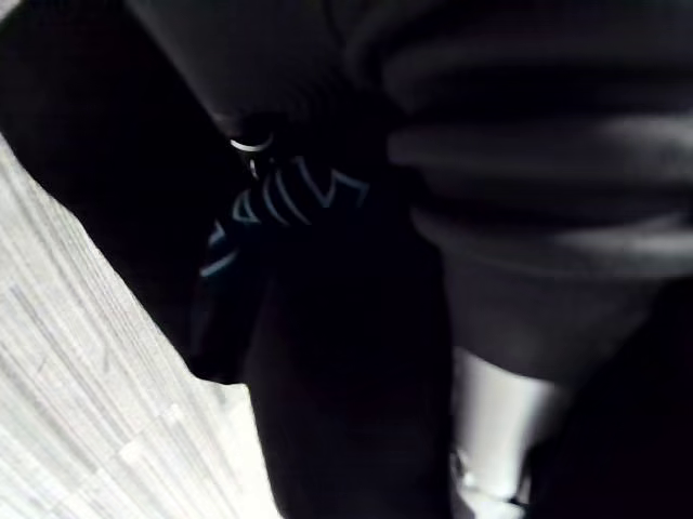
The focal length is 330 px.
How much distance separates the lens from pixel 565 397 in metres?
0.062

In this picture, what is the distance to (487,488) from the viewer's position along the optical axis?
2.95 inches

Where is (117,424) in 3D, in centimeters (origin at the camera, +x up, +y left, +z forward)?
(-32.6, 49.4, 67.6)

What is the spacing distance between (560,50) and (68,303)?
77.0 centimetres

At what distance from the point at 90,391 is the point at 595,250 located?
833 mm

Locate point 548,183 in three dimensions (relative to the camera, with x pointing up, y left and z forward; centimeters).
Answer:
(1.2, -2.8, 4.8)

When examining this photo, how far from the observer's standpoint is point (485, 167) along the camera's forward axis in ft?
0.171

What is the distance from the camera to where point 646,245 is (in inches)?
1.86

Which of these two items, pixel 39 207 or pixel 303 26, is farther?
pixel 39 207

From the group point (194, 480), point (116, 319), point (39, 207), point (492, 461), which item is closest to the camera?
point (492, 461)

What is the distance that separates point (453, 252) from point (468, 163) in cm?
1.7

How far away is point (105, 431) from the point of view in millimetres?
658

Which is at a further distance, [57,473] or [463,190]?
[57,473]

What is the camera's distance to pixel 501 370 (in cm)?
6.5

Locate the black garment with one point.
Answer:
(324, 356)

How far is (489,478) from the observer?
7.4cm

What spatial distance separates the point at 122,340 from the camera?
0.671 meters
